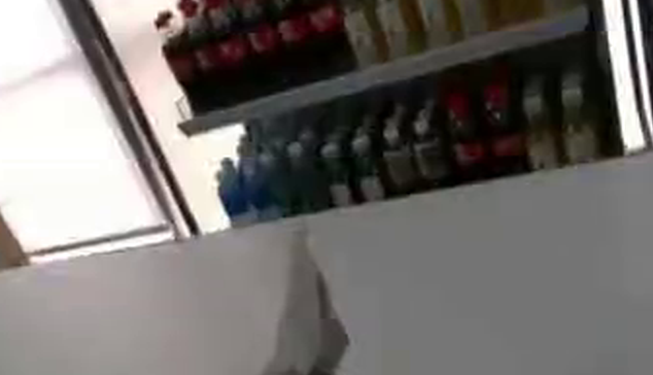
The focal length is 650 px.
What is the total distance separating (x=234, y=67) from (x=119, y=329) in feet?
3.14

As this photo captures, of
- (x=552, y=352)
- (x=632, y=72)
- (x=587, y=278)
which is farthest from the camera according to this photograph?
(x=632, y=72)

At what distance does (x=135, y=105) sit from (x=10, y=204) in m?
1.73

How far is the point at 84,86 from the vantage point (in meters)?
2.39

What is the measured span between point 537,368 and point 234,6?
47.49 inches

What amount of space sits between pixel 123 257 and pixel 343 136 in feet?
2.76

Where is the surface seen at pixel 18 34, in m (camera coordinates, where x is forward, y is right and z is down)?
(2.367, -1.134, -0.561)

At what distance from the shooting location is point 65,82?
240.6 centimetres

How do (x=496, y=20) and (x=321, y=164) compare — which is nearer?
(x=496, y=20)

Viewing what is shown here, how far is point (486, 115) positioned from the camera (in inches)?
51.35

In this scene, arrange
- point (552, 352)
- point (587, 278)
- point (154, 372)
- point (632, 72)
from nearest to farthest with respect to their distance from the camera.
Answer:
point (552, 352), point (587, 278), point (154, 372), point (632, 72)

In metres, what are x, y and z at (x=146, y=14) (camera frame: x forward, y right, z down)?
(2.134, -0.589, -0.559)

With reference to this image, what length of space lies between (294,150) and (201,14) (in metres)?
0.36

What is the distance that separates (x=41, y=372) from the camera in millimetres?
538

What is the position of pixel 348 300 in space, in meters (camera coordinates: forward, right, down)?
(0.472, 0.016, 0.084)

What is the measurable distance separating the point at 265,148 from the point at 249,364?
3.991 ft

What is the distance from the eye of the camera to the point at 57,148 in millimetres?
2579

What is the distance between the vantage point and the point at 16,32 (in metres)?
2.37

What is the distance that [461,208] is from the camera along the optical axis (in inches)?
21.13

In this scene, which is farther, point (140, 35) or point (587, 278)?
point (140, 35)

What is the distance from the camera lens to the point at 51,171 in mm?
2647

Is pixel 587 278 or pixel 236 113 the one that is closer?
pixel 587 278

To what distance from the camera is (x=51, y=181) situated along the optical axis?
8.791 ft
